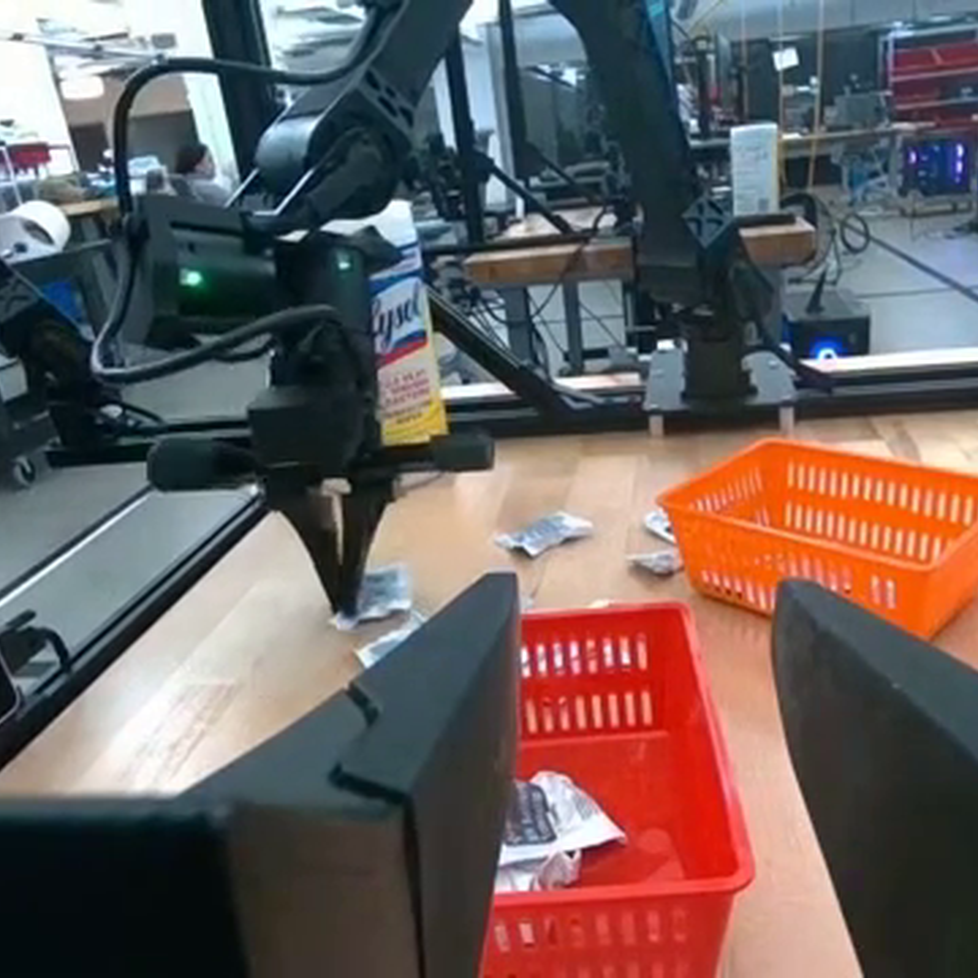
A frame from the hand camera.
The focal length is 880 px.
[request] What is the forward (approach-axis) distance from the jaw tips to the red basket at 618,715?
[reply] Roughly 9.5 in.
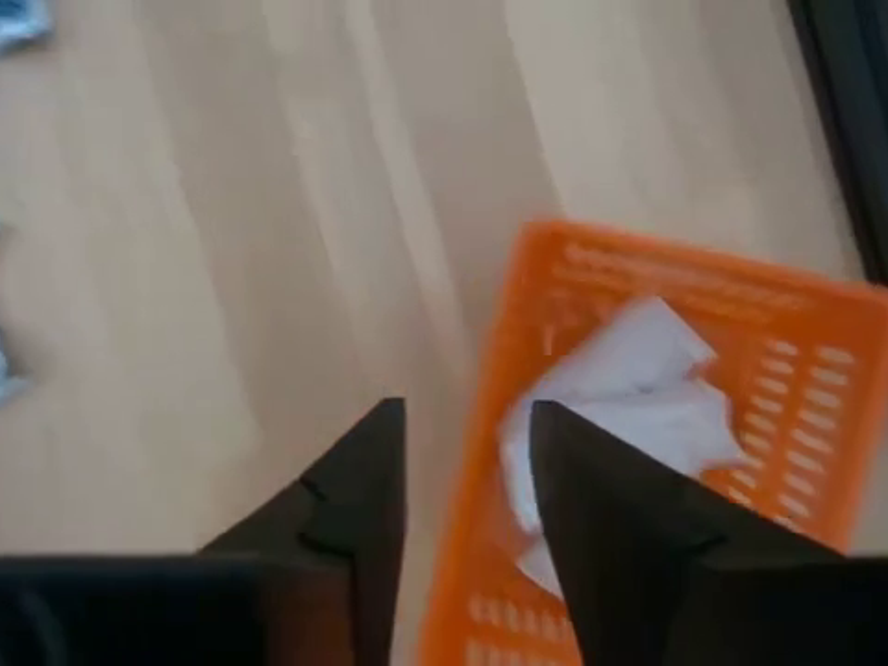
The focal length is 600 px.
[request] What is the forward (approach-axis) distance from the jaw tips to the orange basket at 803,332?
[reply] Roughly 3.5 in.
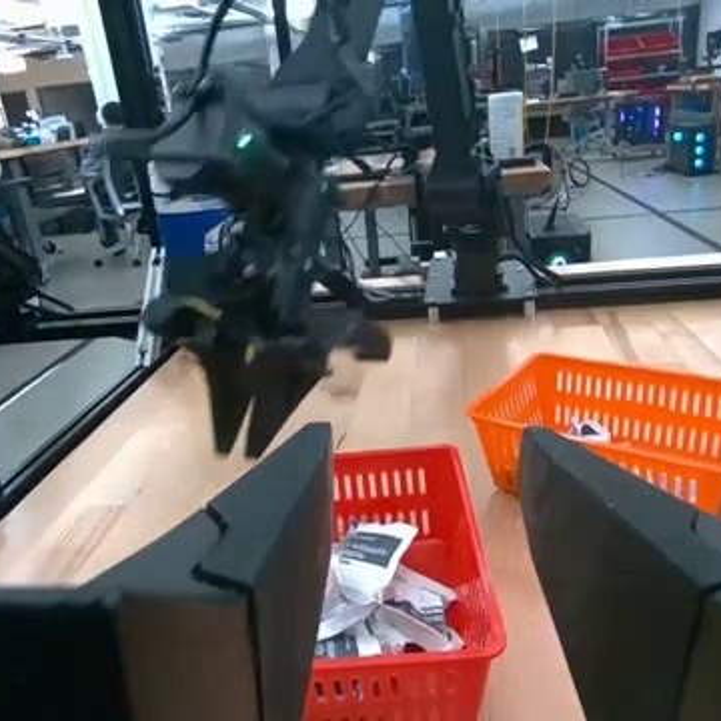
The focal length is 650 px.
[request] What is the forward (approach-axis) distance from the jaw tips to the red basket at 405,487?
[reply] Roughly 9.1 in.
